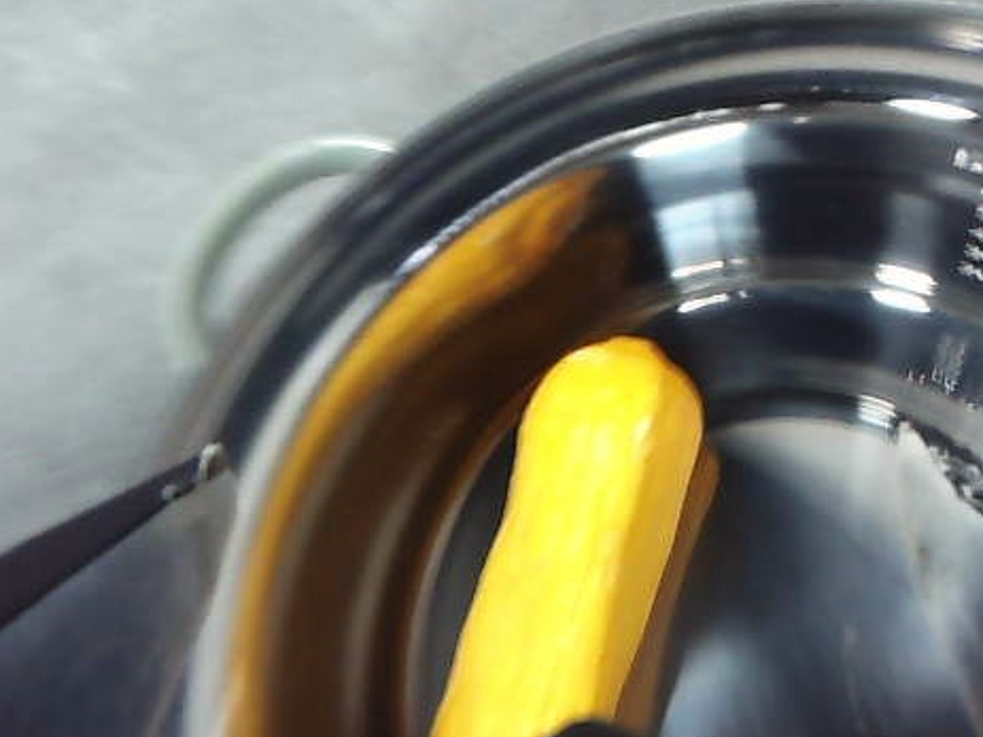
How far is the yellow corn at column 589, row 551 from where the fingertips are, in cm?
8.3
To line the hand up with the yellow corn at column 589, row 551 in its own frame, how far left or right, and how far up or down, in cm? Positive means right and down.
0.4, 5.7
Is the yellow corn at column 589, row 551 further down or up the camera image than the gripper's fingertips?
down
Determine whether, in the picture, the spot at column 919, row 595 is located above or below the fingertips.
below
